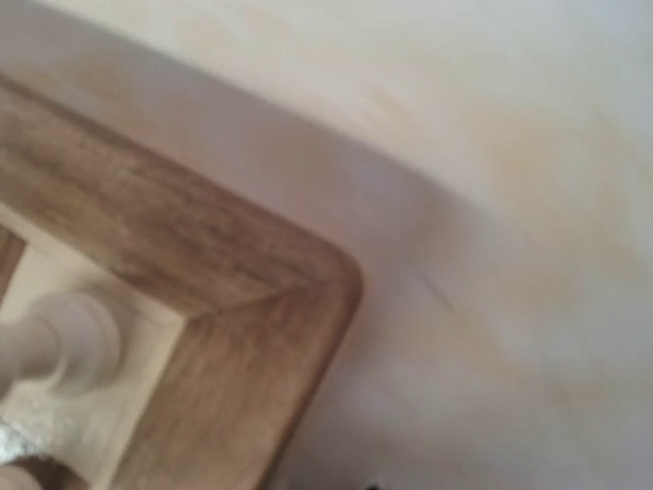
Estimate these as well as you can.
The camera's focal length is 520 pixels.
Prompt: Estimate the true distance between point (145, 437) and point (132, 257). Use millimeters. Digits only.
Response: 35

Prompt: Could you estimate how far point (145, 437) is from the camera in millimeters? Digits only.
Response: 93

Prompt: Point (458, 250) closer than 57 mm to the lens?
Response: No.

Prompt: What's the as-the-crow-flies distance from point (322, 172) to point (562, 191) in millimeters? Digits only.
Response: 47

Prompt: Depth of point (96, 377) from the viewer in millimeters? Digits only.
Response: 95

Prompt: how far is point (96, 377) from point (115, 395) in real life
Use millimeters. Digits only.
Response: 5

